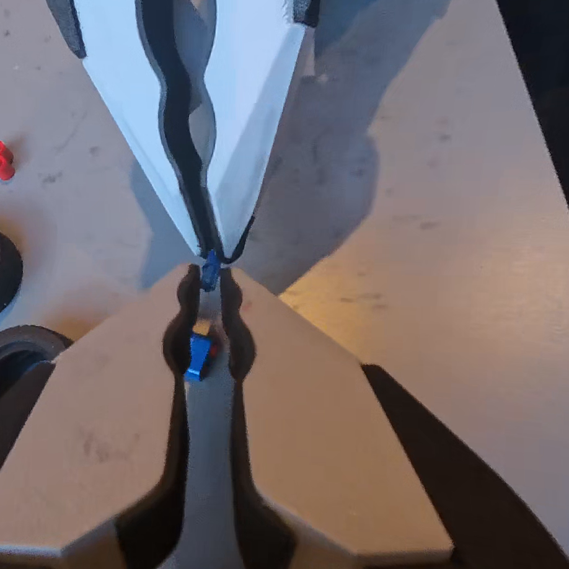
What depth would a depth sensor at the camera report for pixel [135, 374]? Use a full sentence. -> In camera coordinates, pixel [135, 374] has a depth of 8.9 centimetres.
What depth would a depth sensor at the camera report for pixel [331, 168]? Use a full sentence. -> Pixel [331, 168] lies at roughly 19.4 centimetres from the camera.
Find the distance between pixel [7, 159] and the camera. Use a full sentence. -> Pixel [7, 159] is at a depth of 20.3 centimetres.
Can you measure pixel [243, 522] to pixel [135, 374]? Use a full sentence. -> Measured point to point, pixel [243, 522] and pixel [135, 374] are 3.3 centimetres apart.
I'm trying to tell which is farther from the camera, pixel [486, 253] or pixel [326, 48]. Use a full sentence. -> Between pixel [486, 253] and pixel [326, 48], the object deeper in the scene is pixel [326, 48].
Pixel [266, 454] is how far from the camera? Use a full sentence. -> In this image, the depth of pixel [266, 454] is roughly 7.6 centimetres.
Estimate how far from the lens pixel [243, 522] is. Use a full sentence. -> Along the camera's viewing axis, pixel [243, 522] is 7.2 centimetres out.
